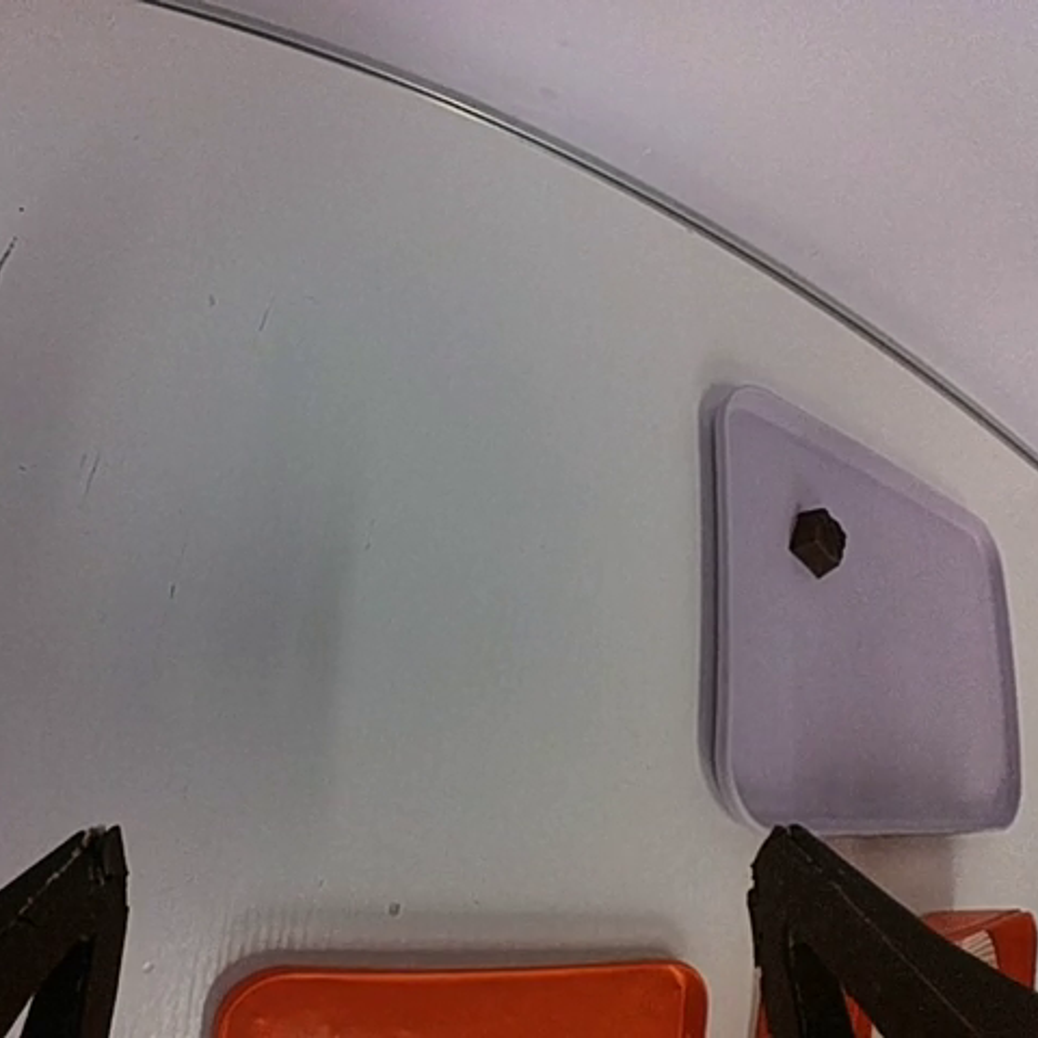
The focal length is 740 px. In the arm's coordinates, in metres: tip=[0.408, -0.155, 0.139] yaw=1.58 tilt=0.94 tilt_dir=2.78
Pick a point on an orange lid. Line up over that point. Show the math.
Orange lid: pixel (630, 1000)
Where the gripper would land: (245, 838)
Offset right in the image ≈ 0.140 m
Offset up in the image ≈ -0.067 m
Image right, in the arm's axes = (cos(yaw), sin(yaw)) = (cos(1.58), sin(1.58)) = (-0.009, 1.000)
Image up, in the arm's axes = (-sin(yaw), cos(yaw)) = (-1.000, -0.009)
Move = offset right × image right + offset up × image up = 0.140 × (-0.009, 1.000) + (-0.067) × (-1.000, -0.009) = (0.066, 0.141) m
Goal = tip + move = (0.408, -0.155) + (0.066, 0.141) = (0.474, -0.014) m
Distance to move = √(0.066² + 0.141²) = 0.156 m
Lined up before the move (within 0.02 m)? 0.156 ≥ 0.02, so no
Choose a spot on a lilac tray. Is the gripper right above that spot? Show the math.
Lilac tray: pixel (866, 712)
Where the gripper would land: (245, 838)
Offset right in the image ≈ 0.303 m
Offset up in the image ≈ 0.044 m
Image right, in the arm's axes = (cos(yaw), sin(yaw)) = (cos(1.58), sin(1.58)) = (-0.009, 1.000)
Image up, in the arm's axes = (-sin(yaw), cos(yaw)) = (-1.000, -0.009)
Move = offset right × image right + offset up × image up = 0.303 × (-0.009, 1.000) + 0.044 × (-1.000, -0.009) = (-0.047, 0.303) m
Goal = tip + move = (0.408, -0.155) + (-0.047, 0.303) = (0.361, 0.148) m
Distance to move = √((-0.047)² + 0.303²) = 0.307 m
Lined up (within 0.02 m)? 0.307 ≥ 0.02, so no
